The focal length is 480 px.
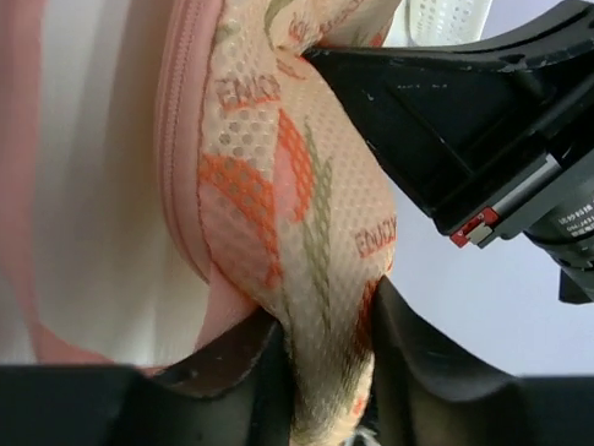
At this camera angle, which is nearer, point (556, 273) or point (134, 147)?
point (134, 147)

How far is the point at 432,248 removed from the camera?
0.812m

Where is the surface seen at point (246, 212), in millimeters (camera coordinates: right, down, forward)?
(-10, -2, 102)

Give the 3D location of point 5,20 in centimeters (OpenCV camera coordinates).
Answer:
(-4.3, -3.0, 7.4)

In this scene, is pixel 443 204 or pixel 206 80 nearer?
pixel 206 80

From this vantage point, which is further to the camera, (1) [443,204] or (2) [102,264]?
(1) [443,204]

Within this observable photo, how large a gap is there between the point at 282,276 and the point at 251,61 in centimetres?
4.6

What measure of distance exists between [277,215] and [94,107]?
4.2 cm

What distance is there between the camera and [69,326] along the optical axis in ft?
0.367

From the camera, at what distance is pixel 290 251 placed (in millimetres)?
106

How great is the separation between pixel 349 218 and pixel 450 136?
85 mm

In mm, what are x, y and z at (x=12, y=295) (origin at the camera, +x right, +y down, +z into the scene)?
(-52, 14, 93)

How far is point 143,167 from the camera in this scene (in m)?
0.120

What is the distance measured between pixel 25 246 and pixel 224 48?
0.054 m

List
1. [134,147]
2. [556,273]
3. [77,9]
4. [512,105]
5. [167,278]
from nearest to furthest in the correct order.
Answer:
1. [77,9]
2. [134,147]
3. [167,278]
4. [512,105]
5. [556,273]

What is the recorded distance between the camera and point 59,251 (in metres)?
0.101

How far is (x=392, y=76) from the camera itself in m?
0.178

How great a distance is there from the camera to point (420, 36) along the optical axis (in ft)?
1.894

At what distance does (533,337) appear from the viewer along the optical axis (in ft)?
2.589

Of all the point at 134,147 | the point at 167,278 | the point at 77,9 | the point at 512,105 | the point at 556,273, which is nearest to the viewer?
the point at 77,9

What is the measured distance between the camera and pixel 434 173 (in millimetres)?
191

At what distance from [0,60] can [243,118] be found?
4.2cm

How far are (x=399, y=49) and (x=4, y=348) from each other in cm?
15.9
